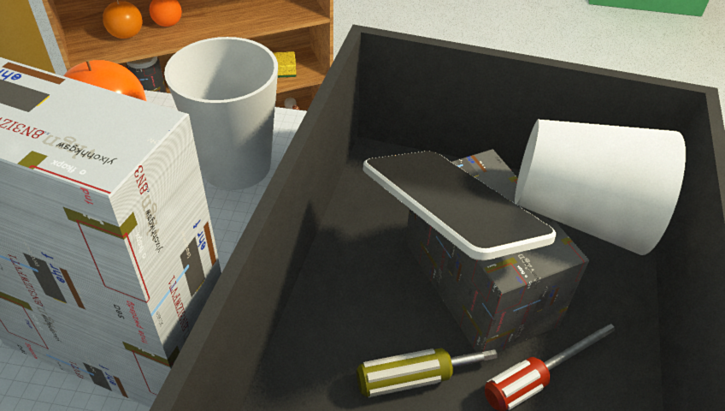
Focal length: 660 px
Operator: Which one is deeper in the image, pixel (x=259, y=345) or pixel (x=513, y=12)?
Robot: pixel (x=513, y=12)
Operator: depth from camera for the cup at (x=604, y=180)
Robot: roughly 0.419 m
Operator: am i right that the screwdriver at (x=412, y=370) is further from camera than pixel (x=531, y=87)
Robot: no
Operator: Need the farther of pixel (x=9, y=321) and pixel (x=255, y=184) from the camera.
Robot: pixel (x=255, y=184)
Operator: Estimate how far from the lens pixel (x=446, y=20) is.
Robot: roughly 2.206 m
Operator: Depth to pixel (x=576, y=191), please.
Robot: roughly 0.425 m
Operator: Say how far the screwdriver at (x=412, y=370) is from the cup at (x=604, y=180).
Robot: roughly 0.177 m
